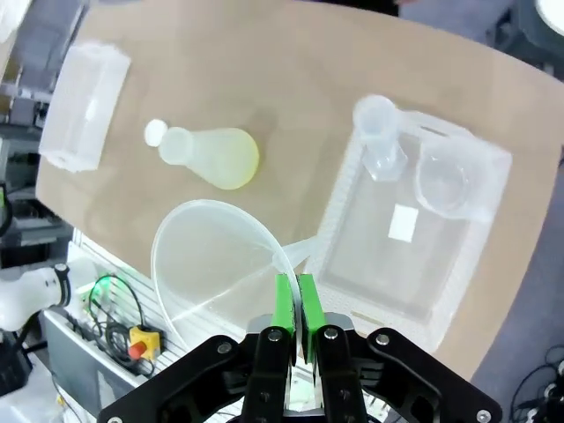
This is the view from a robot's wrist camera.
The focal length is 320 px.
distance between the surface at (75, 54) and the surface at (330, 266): 78.8 cm
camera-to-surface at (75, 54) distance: 61.5 cm
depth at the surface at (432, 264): 44.0 cm
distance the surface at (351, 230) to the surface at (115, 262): 69.5 cm
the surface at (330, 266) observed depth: 49.3 cm
